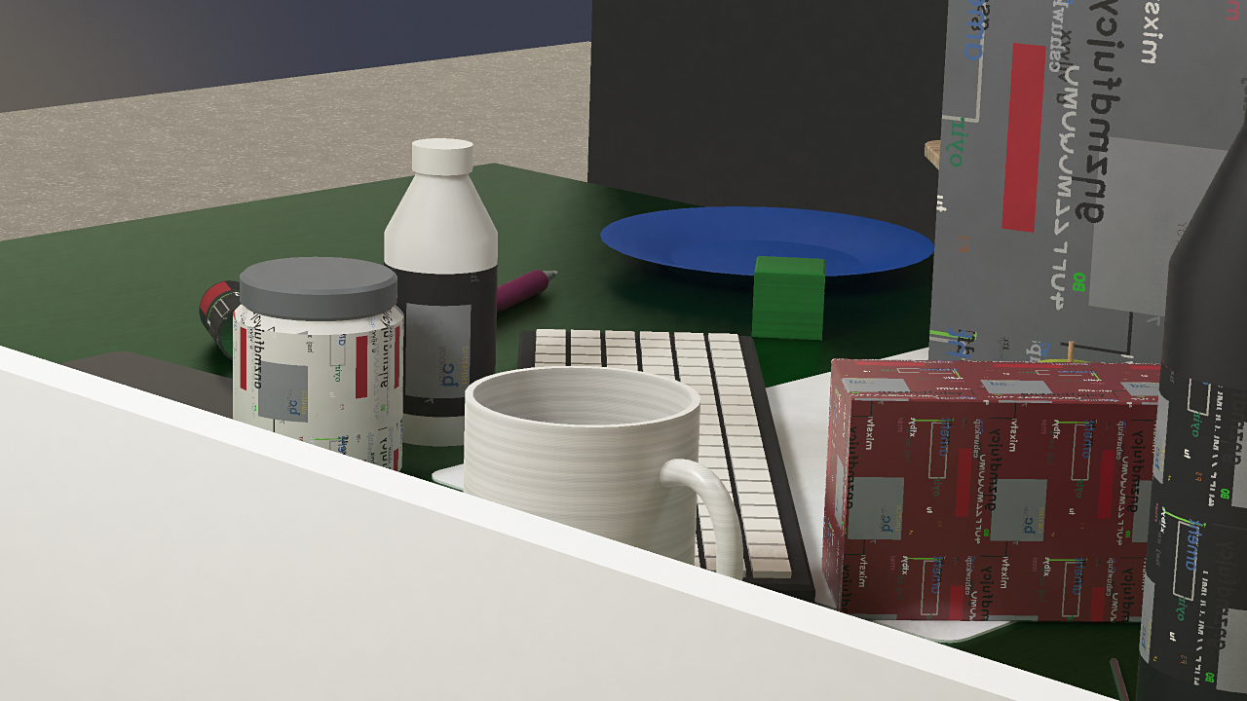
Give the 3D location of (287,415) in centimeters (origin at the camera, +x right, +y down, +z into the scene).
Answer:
(-15.4, 3.0, 136.8)

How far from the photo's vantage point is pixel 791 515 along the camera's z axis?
133.1cm

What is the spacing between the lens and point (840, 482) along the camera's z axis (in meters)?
1.241

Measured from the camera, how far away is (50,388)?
1047 millimetres

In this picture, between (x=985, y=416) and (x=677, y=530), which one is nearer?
(x=677, y=530)

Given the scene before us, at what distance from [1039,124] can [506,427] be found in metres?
0.395

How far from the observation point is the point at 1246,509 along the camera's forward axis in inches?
40.85

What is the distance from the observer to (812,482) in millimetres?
1427

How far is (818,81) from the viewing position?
2.134 m

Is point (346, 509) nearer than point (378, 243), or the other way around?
point (346, 509)

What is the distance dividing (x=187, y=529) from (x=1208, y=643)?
1.182ft

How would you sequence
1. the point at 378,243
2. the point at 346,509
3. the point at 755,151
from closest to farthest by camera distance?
the point at 346,509 → the point at 378,243 → the point at 755,151

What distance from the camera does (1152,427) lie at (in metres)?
1.220

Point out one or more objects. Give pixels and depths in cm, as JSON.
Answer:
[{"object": "block", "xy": [788, 298], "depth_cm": 169.9}, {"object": "plate", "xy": [760, 231], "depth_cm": 196.2}]

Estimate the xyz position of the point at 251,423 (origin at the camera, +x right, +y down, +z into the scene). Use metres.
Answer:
(-0.172, 0.034, 1.379)

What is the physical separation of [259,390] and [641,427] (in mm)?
315

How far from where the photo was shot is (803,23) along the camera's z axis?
7.007 ft

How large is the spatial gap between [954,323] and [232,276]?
0.553 meters
